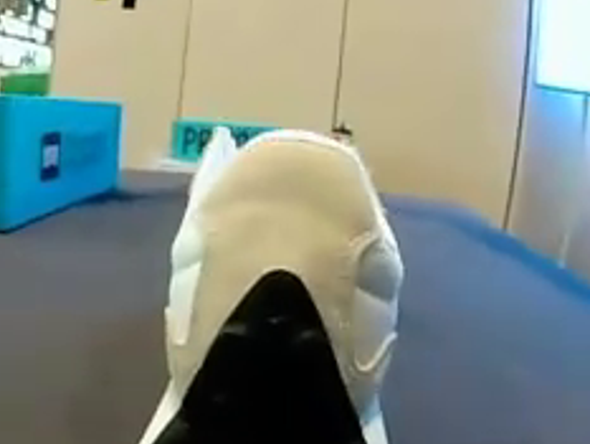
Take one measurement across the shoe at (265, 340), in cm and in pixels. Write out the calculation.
Real size ≈ 7.0 cm
Endpoints: (166, 338), (393, 343)
Apparent size = sqrt((393 - 166)^2 + (343 - 338)^2) = 227 px
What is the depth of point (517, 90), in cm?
200.2
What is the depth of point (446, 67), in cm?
207.2
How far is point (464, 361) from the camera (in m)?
0.31
